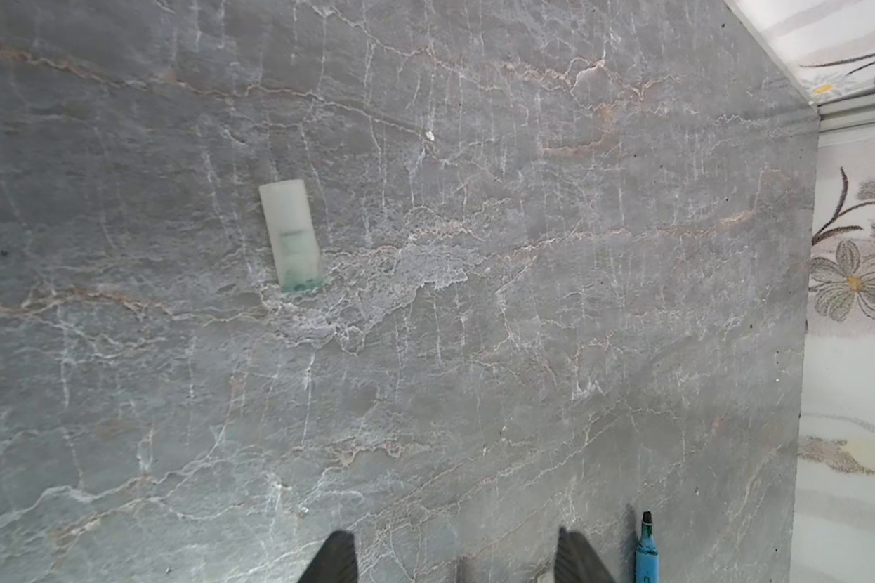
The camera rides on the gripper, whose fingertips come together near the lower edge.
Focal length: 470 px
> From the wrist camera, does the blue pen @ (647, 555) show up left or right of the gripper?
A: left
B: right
B
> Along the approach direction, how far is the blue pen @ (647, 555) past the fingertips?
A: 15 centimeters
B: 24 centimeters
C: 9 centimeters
A
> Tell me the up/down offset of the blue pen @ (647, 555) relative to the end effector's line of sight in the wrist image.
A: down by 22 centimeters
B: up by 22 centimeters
A
